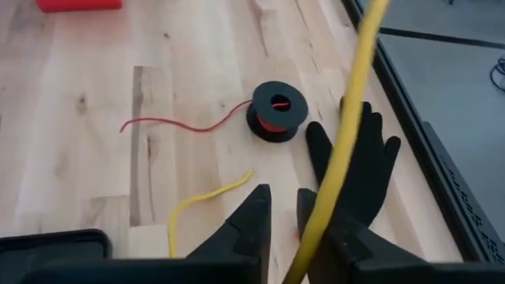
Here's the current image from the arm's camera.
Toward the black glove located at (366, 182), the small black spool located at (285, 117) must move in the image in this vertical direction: down.
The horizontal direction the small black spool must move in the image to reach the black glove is right.
